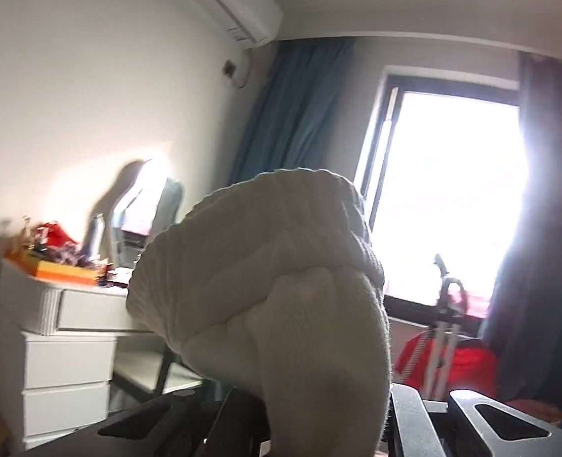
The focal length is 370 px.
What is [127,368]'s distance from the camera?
1372mm

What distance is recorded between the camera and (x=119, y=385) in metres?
1.328

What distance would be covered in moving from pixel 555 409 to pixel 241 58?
2.463 meters

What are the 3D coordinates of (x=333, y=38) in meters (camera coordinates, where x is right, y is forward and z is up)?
(0.306, 2.174, 1.250)

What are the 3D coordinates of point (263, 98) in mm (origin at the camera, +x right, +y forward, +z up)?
(-129, 2293, 846)

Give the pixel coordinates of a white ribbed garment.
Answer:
(281, 281)

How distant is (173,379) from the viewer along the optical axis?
1413 millimetres

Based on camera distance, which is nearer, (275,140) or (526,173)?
(526,173)

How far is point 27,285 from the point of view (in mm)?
919

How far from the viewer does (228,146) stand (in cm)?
216.8

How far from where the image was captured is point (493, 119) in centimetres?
174.7

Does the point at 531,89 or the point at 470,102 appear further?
the point at 470,102

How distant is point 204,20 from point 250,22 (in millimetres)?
268

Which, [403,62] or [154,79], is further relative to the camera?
[403,62]

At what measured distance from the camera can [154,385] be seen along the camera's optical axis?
4.242ft

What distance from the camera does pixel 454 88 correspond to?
189.9 cm

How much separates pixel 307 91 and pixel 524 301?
167.5 cm

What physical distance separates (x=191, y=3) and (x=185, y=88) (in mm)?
492
